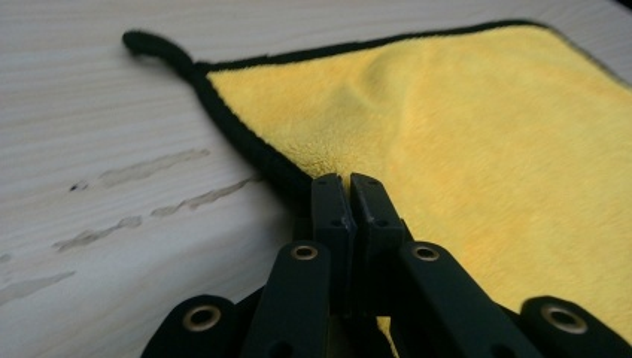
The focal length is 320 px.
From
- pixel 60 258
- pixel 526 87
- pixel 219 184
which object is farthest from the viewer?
pixel 526 87

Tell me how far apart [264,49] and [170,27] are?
6.0 centimetres

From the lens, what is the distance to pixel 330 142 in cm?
16.4

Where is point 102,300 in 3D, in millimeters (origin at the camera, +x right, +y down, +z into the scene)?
(-73, 42, 110)

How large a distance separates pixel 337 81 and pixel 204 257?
0.136 m

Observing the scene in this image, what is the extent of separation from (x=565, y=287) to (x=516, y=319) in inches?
5.25

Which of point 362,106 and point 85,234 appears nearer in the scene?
point 85,234

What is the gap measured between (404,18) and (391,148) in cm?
16.8

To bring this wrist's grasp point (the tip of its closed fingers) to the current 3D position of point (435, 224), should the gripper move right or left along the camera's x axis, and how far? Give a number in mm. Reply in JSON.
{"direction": "right", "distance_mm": 50}

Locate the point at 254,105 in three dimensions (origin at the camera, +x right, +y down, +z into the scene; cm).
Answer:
(-3.5, -4.1, 18.0)

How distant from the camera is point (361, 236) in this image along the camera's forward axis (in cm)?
8.4

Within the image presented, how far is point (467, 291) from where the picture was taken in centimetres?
6.0

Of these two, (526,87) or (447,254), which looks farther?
(526,87)

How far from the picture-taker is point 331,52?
0.226 metres

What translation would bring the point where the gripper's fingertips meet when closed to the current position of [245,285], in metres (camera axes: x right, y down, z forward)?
(-0.037, 0.033, 0.010)

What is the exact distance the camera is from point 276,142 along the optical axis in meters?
0.164

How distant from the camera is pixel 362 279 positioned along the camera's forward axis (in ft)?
0.269

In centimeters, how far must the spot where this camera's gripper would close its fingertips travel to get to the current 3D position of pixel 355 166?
4.5

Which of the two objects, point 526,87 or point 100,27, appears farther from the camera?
point 526,87

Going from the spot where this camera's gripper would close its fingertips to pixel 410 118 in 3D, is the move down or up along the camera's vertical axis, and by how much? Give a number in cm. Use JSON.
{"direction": "up", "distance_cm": 4.5}

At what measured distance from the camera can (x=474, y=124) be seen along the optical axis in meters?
0.217

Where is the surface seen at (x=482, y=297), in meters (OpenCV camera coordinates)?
(0.030, 0.021, 0.058)

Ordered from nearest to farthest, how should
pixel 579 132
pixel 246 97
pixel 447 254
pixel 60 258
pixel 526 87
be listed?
1. pixel 447 254
2. pixel 60 258
3. pixel 246 97
4. pixel 579 132
5. pixel 526 87

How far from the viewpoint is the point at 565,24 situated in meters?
0.374

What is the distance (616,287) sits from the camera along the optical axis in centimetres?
16.6

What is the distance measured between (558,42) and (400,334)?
0.383 m

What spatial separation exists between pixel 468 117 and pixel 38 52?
256mm
